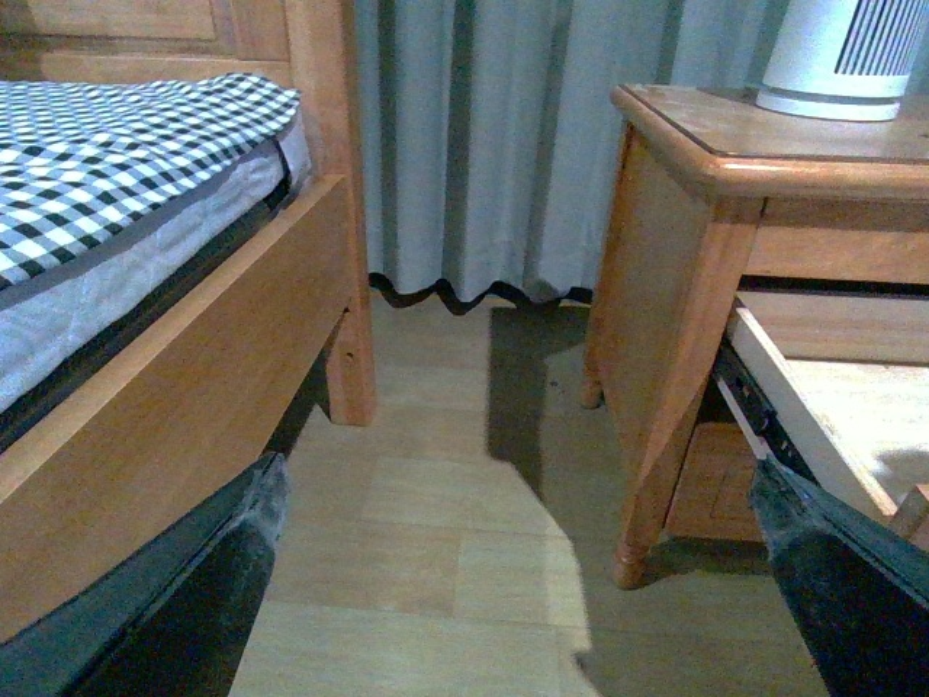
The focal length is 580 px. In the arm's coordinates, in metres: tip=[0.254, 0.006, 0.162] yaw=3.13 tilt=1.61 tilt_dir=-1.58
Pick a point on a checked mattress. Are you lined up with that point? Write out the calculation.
Checked mattress: pixel (103, 161)
Going straight down, the gripper lands: below the image
Error right in the image: about -0.226 m
Error up in the image: about 0.282 m
Image right, in the arm's axes = (cos(yaw), sin(yaw)) = (cos(3.13), sin(3.13)) = (-1.000, 0.012)
Image up, in the arm's axes = (-sin(yaw), cos(yaw)) = (-0.012, -1.000)
Move = error right * image right + error up * image up = -0.226 * (-1.000, 0.012) + 0.282 * (-0.012, -1.000) = (0.223, -0.285) m
New position = tip + move = (0.254, 0.006) + (0.223, -0.285) = (0.477, -0.279) m
Length of the move = sqrt(0.223^2 + (-0.285)^2) = 0.362 m
Lined up (within 0.02 m)? 0.362 >= 0.02, so no
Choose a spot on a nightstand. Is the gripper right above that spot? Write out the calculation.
Nightstand: pixel (684, 291)
Going straight down, the gripper lands: below the image
Error right in the image: about 0.177 m
Error up in the image: about 0.364 m
Image right, in the arm's axes = (cos(yaw), sin(yaw)) = (cos(3.13), sin(3.13)) = (-1.000, 0.012)
Image up, in the arm's axes = (-sin(yaw), cos(yaw)) = (-0.012, -1.000)
Move = error right * image right + error up * image up = 0.177 * (-1.000, 0.012) + 0.364 * (-0.012, -1.000) = (-0.181, -0.362) m
New position = tip + move = (0.254, 0.006) + (-0.181, -0.362) = (0.073, -0.356) m
Length of the move = sqrt((-0.181)^2 + (-0.362)^2) = 0.405 m
Lined up (within 0.02 m)? 0.405 >= 0.02, so no
